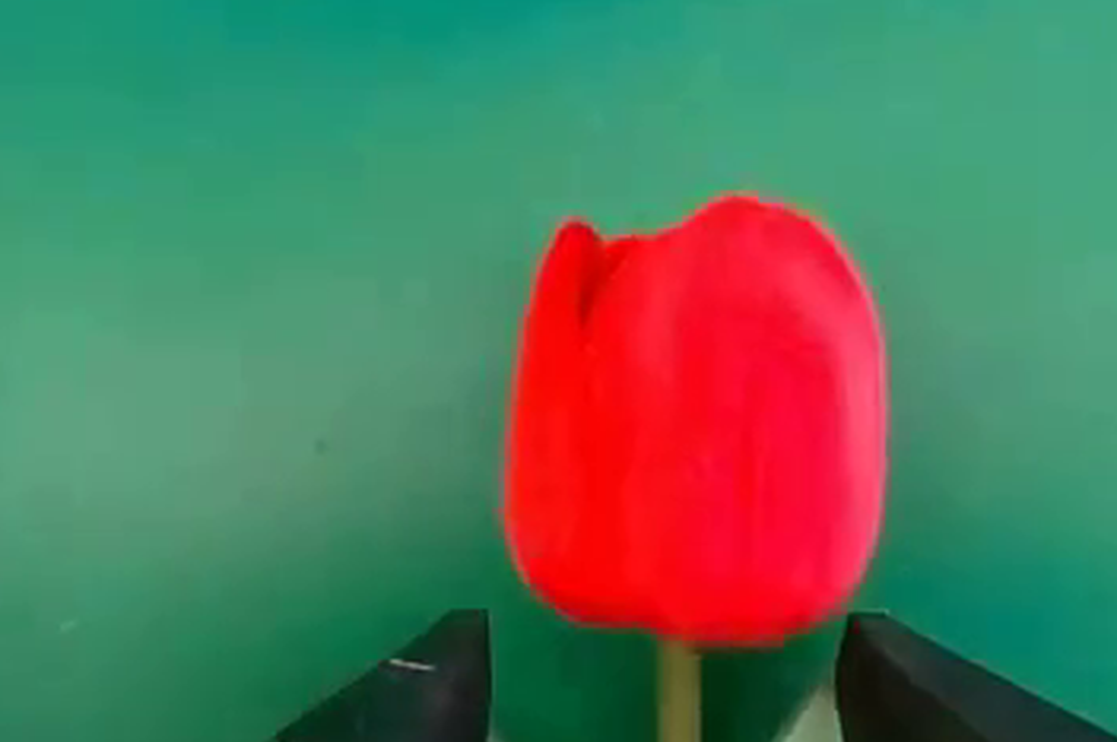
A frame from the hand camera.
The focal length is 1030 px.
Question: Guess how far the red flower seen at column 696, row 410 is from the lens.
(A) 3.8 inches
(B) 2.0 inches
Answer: (A) 3.8 inches

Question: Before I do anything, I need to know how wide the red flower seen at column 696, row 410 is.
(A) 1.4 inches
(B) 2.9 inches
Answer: (A) 1.4 inches

